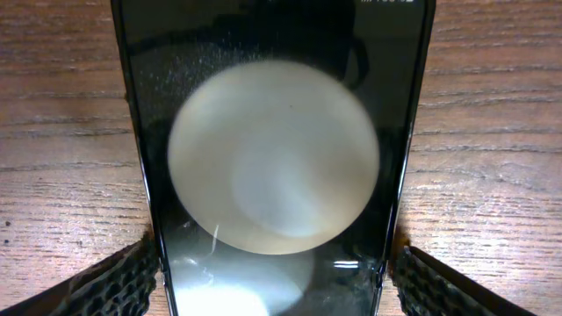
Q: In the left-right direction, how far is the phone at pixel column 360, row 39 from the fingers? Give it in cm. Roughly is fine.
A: Looks like 2 cm right.
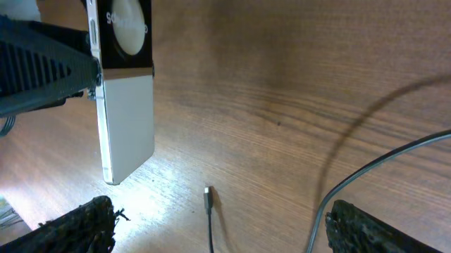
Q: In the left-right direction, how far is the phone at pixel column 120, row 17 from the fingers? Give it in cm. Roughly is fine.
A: Looks like 7 cm left.
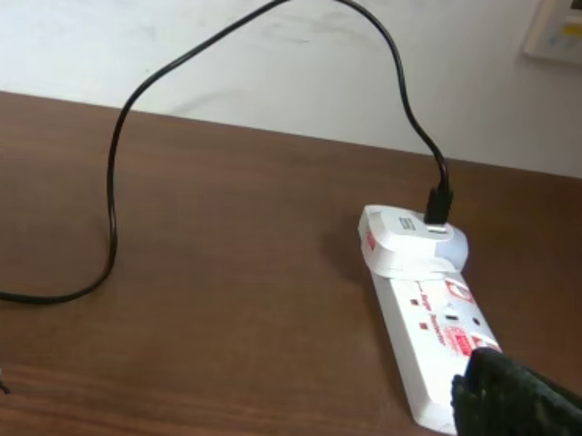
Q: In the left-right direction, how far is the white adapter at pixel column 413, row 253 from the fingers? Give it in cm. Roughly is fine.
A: Looks like 13 cm right.
